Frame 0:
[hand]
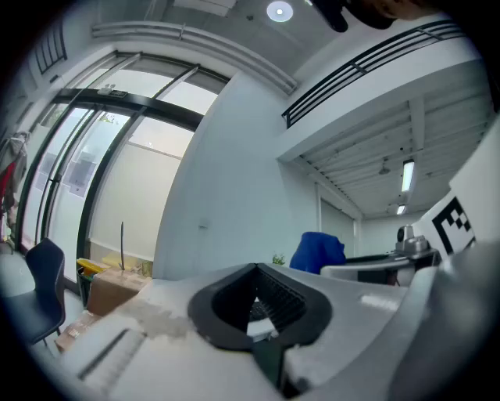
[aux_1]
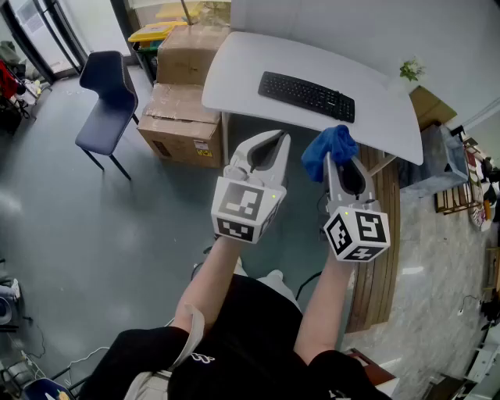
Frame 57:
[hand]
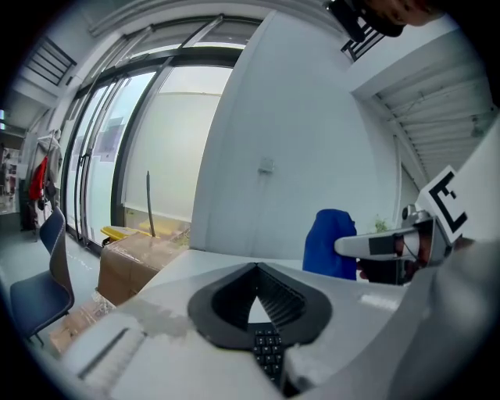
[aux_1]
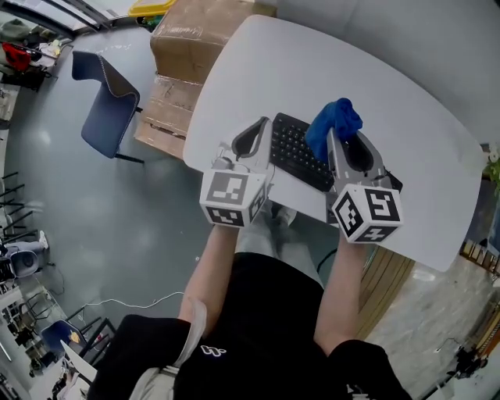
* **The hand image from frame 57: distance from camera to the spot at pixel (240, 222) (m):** 0.7
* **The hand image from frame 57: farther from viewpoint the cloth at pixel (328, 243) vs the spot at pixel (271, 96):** spot at pixel (271, 96)
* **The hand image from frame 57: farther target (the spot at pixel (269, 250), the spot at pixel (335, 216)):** spot at pixel (269, 250)
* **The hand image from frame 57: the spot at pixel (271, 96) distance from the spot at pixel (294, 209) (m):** 0.8
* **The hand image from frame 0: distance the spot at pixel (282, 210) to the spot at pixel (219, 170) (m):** 1.0
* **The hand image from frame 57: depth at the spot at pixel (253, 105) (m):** 0.6
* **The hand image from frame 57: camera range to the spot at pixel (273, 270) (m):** 0.1
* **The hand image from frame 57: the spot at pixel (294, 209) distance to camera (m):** 0.7
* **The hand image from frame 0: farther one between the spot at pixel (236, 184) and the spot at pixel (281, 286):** spot at pixel (236, 184)
